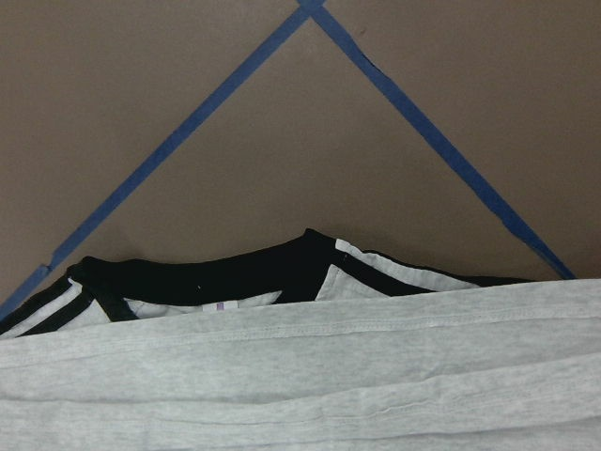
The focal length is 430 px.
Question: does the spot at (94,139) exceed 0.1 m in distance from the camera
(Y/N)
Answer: Y.

